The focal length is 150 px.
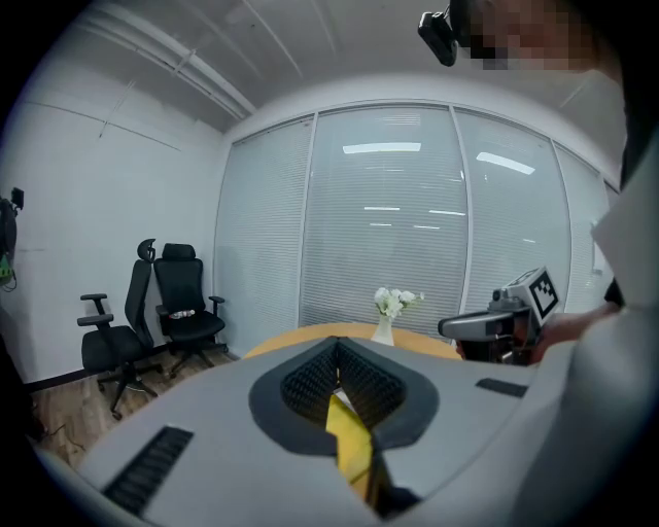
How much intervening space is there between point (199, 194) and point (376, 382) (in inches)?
81.92

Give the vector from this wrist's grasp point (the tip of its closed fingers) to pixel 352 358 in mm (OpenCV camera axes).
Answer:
(5, 6, -23)

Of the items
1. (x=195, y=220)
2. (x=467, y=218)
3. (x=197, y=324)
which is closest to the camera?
(x=467, y=218)

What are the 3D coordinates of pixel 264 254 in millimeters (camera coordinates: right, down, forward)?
(-552, -66, 1213)

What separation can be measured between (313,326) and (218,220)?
146.9 cm

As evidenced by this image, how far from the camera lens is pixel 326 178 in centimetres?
102.8

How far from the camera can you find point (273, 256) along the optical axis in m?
1.185

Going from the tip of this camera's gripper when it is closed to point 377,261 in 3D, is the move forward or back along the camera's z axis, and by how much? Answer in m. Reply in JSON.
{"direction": "forward", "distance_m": 0.830}

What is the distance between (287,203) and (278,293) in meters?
0.713

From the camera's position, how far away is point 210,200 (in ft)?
4.638

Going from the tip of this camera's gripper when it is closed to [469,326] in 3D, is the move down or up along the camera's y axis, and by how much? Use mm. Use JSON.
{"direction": "down", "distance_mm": 29}

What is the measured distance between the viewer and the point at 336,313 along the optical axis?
1.037 meters

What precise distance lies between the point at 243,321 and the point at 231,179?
4.789ft

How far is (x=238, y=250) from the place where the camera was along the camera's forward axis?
4.315 feet

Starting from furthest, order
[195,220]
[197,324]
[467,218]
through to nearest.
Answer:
[195,220] > [197,324] > [467,218]

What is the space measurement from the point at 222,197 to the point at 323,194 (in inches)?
46.27

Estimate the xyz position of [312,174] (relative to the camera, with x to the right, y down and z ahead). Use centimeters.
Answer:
(-14.1, -65.9, 106.1)

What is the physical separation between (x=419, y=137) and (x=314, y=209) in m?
0.907

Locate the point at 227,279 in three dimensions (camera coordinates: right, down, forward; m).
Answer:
(-1.048, 0.168, 1.386)

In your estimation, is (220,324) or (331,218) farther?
(220,324)

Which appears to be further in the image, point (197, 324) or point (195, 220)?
point (195, 220)

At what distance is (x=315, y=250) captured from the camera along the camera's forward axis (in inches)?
42.09

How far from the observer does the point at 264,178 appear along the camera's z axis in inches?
47.54

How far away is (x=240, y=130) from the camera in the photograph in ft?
4.290

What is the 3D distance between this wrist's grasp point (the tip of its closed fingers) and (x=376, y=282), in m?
0.882

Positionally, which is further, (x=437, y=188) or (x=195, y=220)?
(x=195, y=220)

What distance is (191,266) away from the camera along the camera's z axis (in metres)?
1.283
